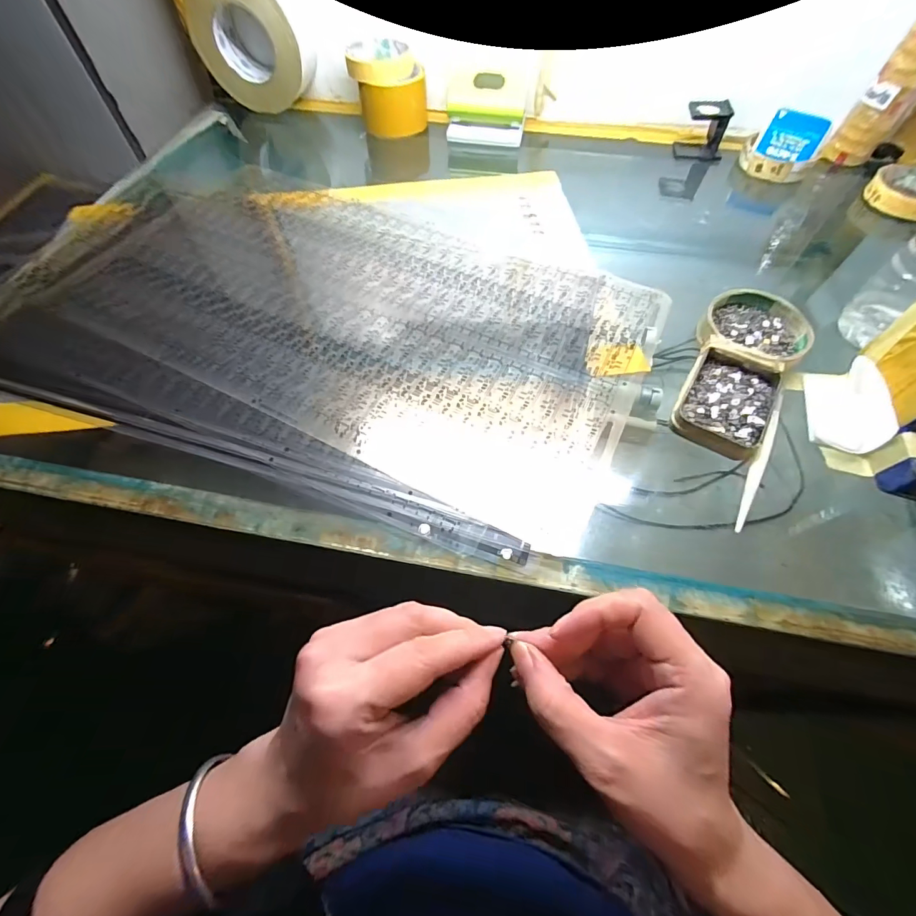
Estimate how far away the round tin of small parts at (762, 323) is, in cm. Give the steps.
Opposite edges: (705, 312), (814, 338)
Physical size parallel to the image plane ≈ 9.5 cm
Size in pixels = sqrt((814 - 705)^2 + (338 - 312)^2) = 112 px
Focal length ≈ 410 px
Depth = focal length * physical size / size in pixels = 410 * 9.5 / 112 = 34.8 cm
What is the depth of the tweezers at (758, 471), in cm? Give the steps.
Opposite edges: (782, 395), (734, 531)
Physical size parallel to the image plane ≈ 10.3 cm
Size in pixels = sqrt((782 - 734)^2 + (531 - 395)^2) = 144 px
Depth = focal length * physical size / size in pixels = 410 * 10.3 / 144 = 29.3 cm
